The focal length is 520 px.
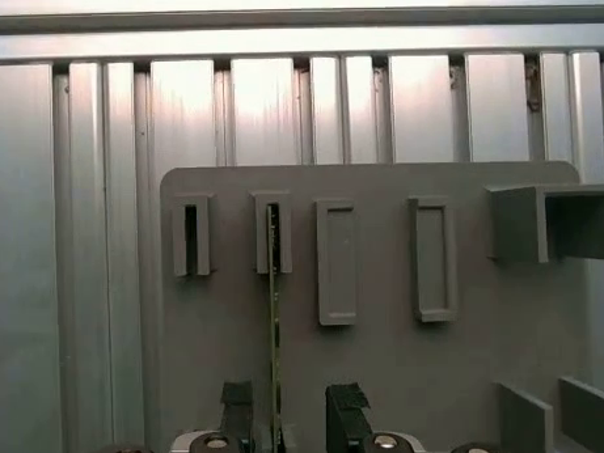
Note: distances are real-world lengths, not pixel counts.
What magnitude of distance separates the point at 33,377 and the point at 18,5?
182 mm

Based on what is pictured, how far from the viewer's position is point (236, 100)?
0.25m

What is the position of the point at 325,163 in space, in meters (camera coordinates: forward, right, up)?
(0.259, 0.011, 0.032)

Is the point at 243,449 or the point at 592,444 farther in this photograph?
the point at 592,444

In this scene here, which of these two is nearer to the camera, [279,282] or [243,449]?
[243,449]

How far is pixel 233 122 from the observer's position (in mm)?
256

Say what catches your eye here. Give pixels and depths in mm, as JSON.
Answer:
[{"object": "grey fixture", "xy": [391, 372], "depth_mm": 256}]

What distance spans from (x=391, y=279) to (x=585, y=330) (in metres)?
0.10

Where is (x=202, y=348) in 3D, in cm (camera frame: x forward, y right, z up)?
(24.6, -4.7, -5.8)

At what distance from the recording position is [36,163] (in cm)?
24.2

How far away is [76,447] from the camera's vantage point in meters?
0.24

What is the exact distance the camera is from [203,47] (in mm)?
252

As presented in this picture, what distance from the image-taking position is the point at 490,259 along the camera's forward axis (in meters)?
0.26

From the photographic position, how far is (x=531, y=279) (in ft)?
0.87

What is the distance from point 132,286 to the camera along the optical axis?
0.816 ft

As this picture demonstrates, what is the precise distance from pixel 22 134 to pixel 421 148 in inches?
7.78

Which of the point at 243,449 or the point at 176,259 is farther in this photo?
the point at 176,259

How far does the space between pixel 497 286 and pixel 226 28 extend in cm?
18.6
